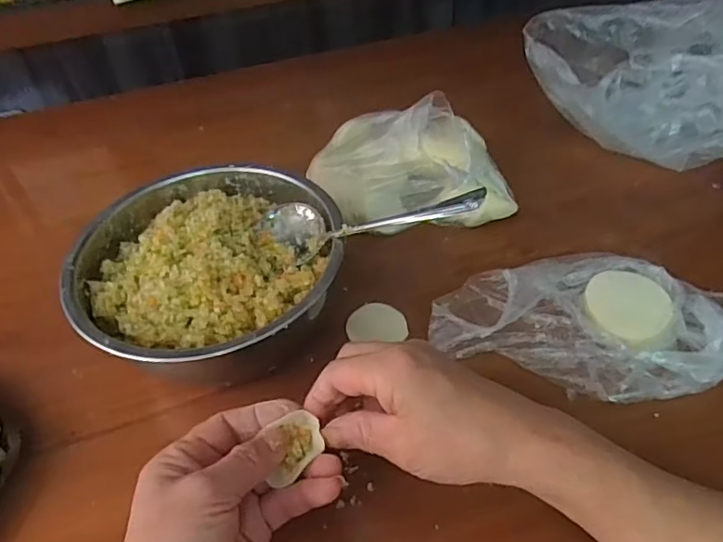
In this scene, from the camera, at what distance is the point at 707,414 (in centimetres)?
37.3

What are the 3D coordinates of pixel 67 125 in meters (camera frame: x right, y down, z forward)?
(-0.440, -0.217, 0.831)

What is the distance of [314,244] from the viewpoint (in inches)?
15.82

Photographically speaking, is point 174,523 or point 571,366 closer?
point 174,523

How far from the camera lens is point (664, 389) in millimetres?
369

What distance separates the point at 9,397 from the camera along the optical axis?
0.390m

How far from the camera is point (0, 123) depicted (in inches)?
31.32

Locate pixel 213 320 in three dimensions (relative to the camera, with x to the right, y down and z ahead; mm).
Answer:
(-95, 32, 356)

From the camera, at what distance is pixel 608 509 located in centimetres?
25.9

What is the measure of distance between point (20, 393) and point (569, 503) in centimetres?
36.4

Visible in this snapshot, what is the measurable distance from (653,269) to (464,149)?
183 millimetres

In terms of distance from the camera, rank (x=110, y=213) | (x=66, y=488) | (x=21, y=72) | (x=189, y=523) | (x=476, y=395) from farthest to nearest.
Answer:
(x=21, y=72) → (x=110, y=213) → (x=66, y=488) → (x=476, y=395) → (x=189, y=523)

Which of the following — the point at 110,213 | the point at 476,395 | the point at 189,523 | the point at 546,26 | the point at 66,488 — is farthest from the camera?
the point at 546,26

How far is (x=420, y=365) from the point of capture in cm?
28.7

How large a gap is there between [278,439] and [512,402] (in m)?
0.128

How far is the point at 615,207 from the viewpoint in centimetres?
52.7

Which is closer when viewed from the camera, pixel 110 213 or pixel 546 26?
pixel 110 213

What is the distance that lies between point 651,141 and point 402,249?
0.947 ft

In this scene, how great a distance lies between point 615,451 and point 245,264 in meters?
0.246

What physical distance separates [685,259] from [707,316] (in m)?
0.101

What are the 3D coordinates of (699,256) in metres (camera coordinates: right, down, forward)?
(0.293, -0.012, 0.483)

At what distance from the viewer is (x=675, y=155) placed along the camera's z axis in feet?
1.798

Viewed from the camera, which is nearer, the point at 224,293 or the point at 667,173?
the point at 224,293
